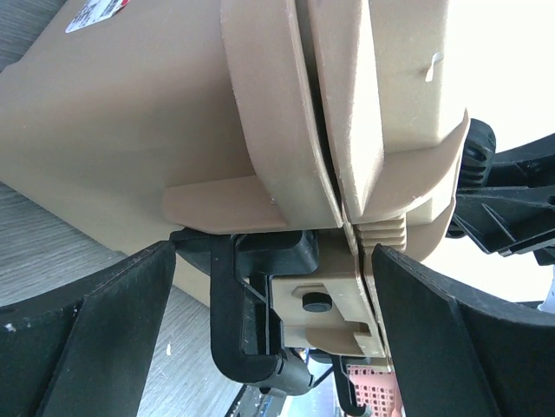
**is pixel (147, 127) closer than 60 mm to the camera
Answer in JSON.**
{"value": false}

**Find the real distance, not the image one, between pixel (147, 127) and pixel (206, 222). Answer in mm. Answer in JSON.**
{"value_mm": 40}

**Range to pixel (530, 40), in mm? Answer in JSON.**
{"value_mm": 686}

**camera to pixel (206, 222) distance pls
Answer in mm. Answer in JSON.**
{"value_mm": 127}

**Could you estimate how far pixel (435, 234) is from the camera, in mm? Answer in JSON.**
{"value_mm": 153}

**Tell me how far into the scene pixel (156, 270) sits, measured from the camera. Answer in mm. Answer in JSON.**
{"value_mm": 126}

